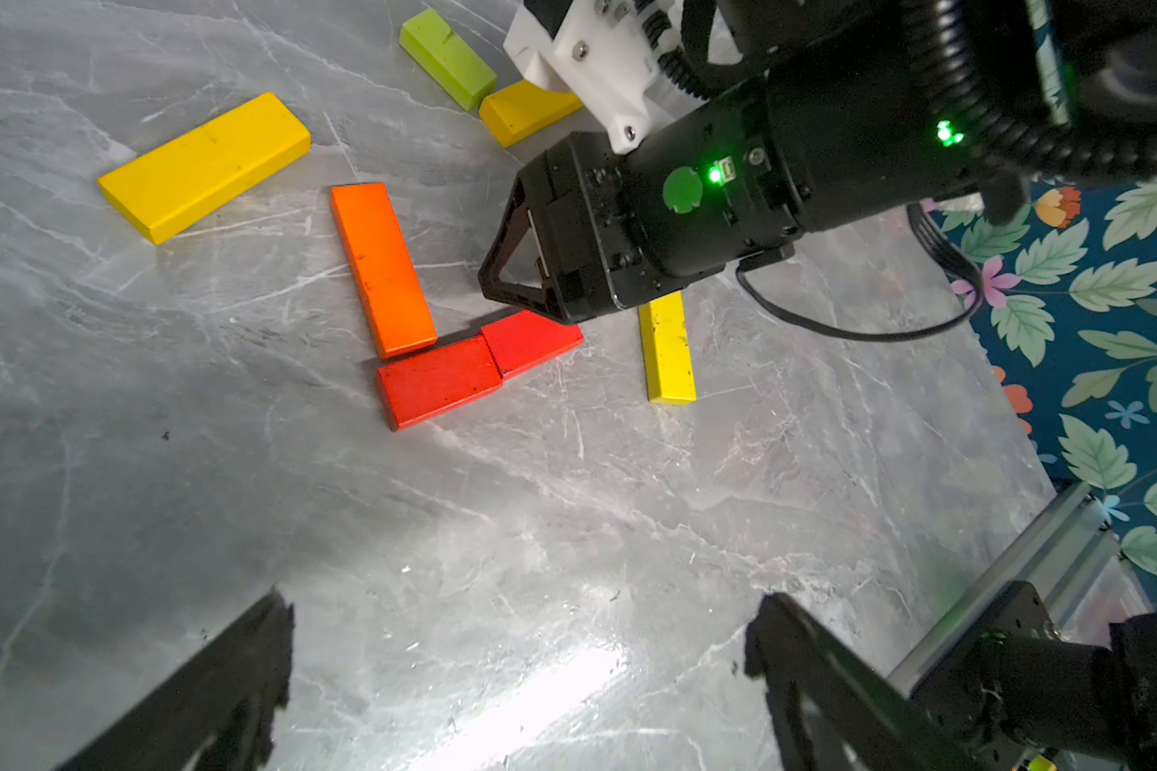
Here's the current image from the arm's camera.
Input: Which of the slanted yellow block at (672, 331) and the red block at (435, 381) is at the front, depth-wise?
Output: red block
Input: Need the red block at (435, 381)'s length. Give it in centimetres.
Output: 6.0
